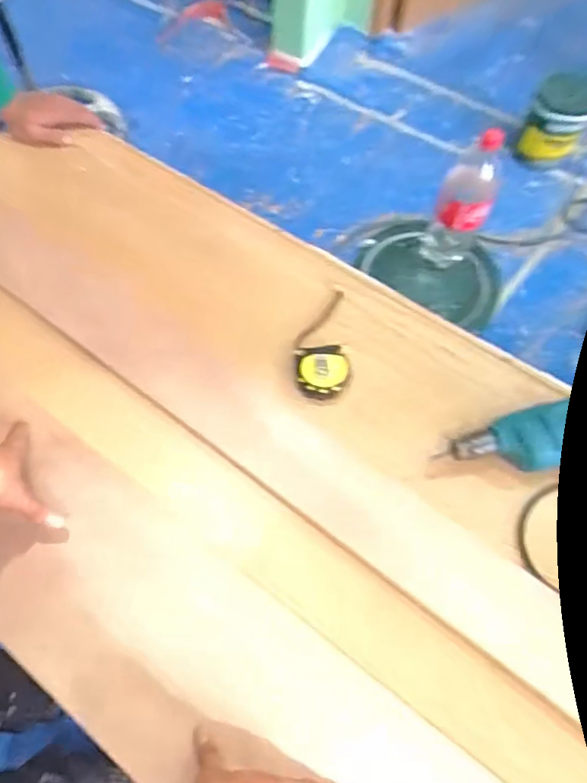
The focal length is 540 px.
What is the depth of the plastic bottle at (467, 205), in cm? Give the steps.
Edges: (492, 127), (443, 266)
Actual size ≈ 28.8 cm
Apparent size = √((492 - 443)² + (266 - 127)²) = 147 px
Distance from the camera = focal length · actual size / apparent size = 540 · 28.8 / 147 = 105.8 cm
